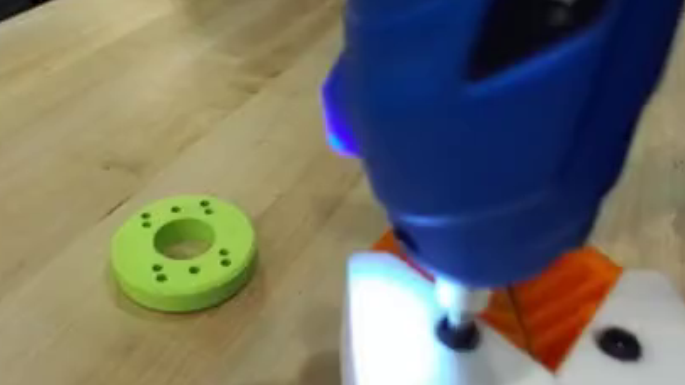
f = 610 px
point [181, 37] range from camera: 64 cm
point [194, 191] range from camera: 44 cm
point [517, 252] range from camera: 12 cm
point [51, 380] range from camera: 32 cm
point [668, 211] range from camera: 46 cm
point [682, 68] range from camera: 65 cm
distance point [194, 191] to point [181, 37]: 26 cm
